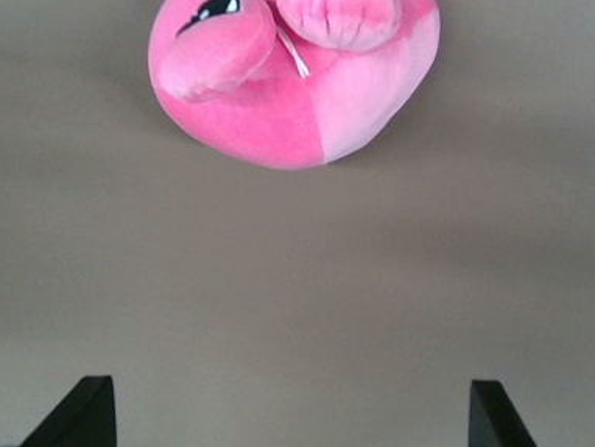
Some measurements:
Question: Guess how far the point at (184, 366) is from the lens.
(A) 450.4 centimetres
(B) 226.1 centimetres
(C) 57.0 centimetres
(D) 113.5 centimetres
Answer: C

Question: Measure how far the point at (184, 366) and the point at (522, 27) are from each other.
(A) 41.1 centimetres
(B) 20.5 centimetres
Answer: A

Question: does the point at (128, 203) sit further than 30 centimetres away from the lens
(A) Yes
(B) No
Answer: A

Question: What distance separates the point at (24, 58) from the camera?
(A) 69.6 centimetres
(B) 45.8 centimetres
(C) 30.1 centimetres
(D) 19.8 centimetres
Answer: B

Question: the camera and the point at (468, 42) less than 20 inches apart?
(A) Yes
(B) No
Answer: A

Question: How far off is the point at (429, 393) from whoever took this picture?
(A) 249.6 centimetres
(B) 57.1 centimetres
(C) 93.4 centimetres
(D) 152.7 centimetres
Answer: B

